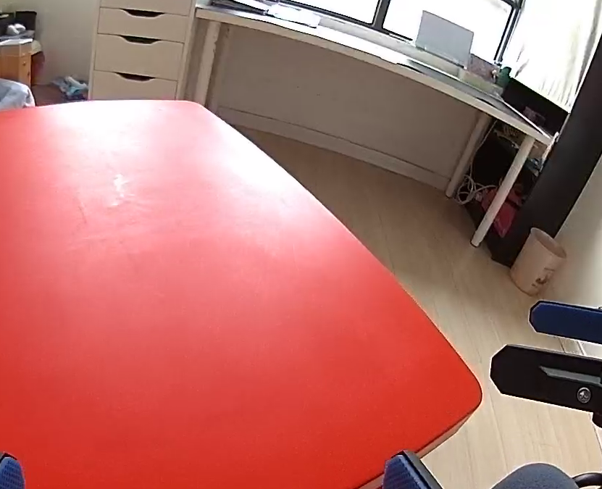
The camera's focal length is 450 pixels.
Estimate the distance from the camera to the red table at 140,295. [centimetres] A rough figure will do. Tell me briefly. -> It's 36 centimetres away.
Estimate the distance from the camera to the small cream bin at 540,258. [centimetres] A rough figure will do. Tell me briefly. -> It's 168 centimetres away.
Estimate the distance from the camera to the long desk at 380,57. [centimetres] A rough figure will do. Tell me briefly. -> It's 146 centimetres away.
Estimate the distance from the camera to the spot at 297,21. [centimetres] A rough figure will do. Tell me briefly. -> It's 162 centimetres away.
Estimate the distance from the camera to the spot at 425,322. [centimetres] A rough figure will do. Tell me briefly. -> It's 46 centimetres away.
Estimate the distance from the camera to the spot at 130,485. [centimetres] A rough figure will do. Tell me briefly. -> It's 22 centimetres away.
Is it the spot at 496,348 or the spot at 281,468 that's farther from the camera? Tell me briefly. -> It would be the spot at 496,348.
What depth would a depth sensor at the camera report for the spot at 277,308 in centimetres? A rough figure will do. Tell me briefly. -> About 40 centimetres from the camera.
